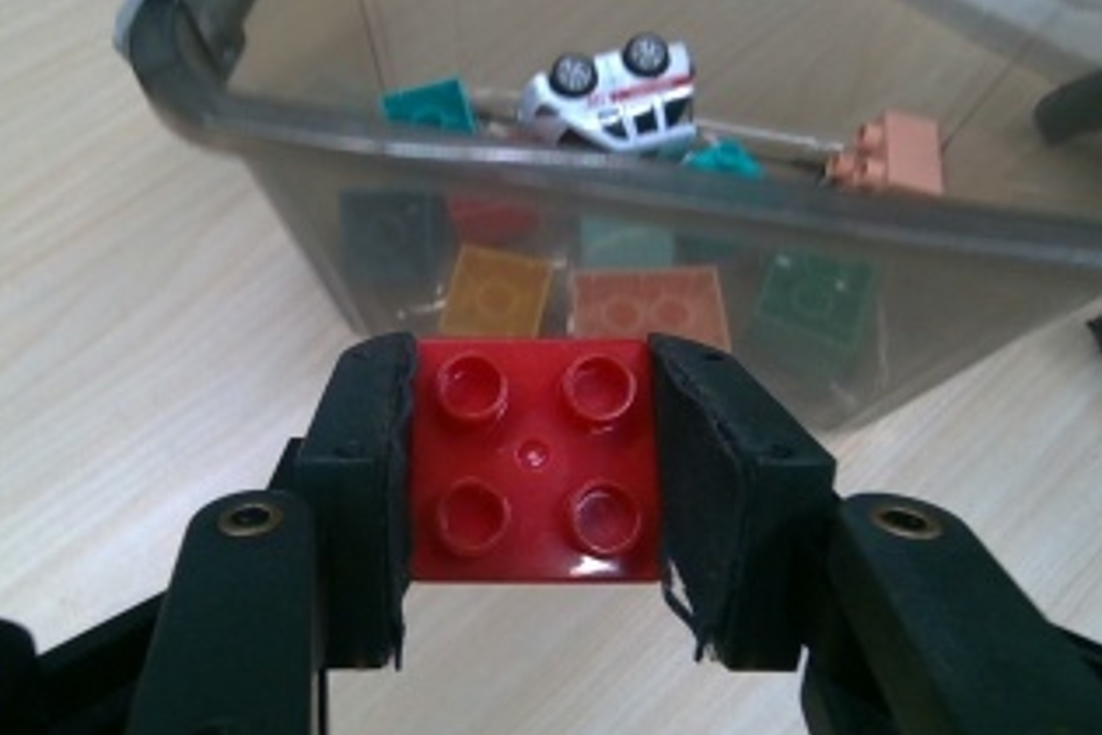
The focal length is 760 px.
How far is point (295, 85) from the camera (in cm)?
23.3
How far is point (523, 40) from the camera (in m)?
0.338
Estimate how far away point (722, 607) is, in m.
0.077
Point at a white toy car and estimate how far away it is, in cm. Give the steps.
Location: (606, 103)
Edge pixels: (523, 94), (690, 94)
Apparent span = 690 - 523 = 167 px
True span ≈ 6.0 cm
Depth = focal length * true span / apparent span = 760 * 6.0 / 167 = 27.3 cm
